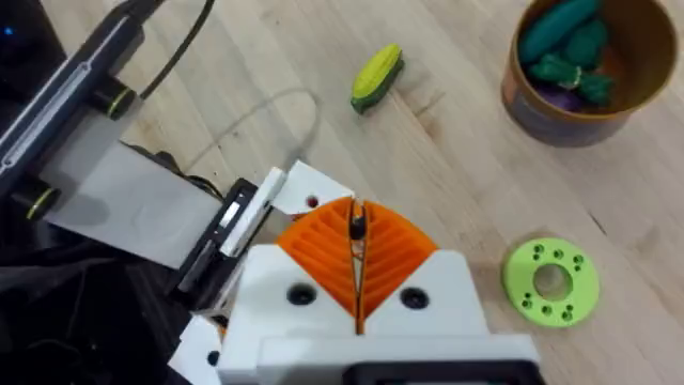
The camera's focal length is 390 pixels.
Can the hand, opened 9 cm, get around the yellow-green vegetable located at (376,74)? yes
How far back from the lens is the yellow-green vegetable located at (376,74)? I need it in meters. 0.456 m, roughly.
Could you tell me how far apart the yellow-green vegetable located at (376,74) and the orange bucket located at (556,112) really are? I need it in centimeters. Around 19.8 cm.
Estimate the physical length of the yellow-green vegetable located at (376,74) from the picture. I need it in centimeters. Roughly 8.9 cm.
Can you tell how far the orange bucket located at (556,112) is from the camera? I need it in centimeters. I'd estimate 34.8 cm.
